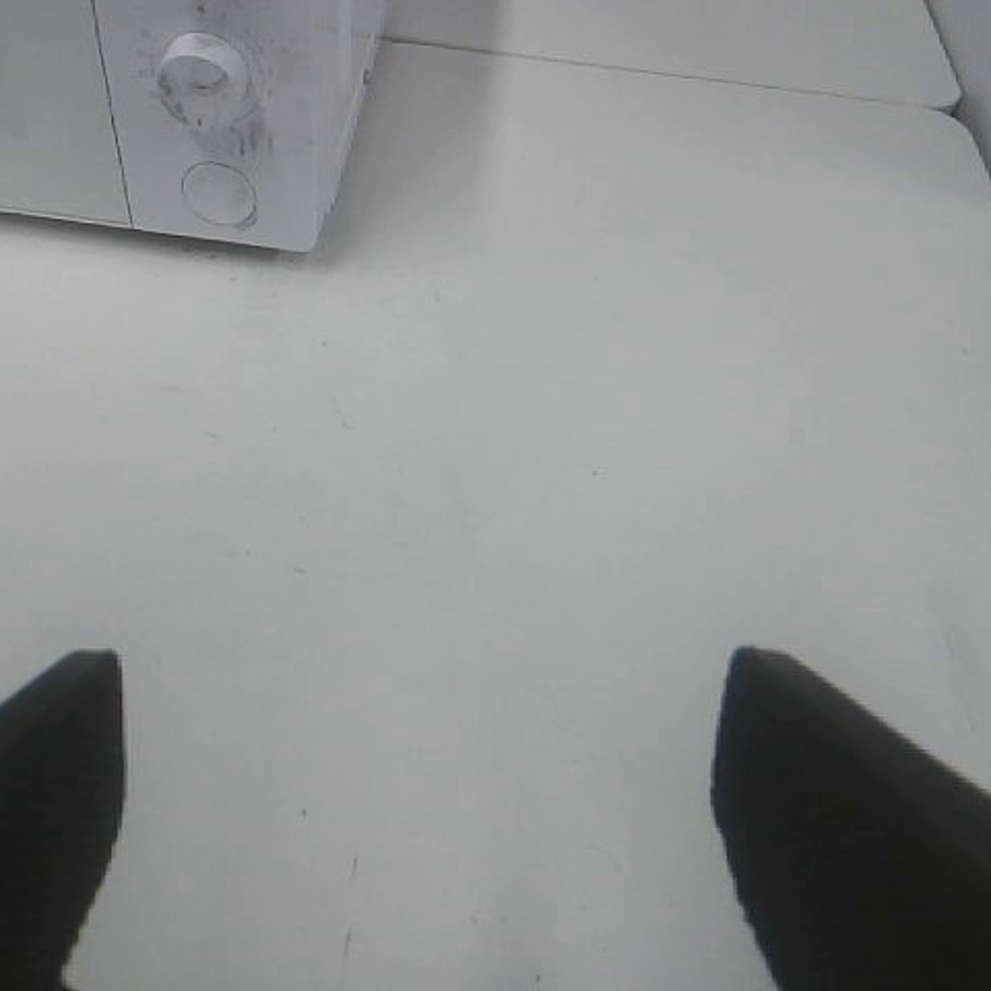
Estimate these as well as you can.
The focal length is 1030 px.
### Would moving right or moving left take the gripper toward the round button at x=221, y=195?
Left

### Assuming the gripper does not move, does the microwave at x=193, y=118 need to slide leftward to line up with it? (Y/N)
N

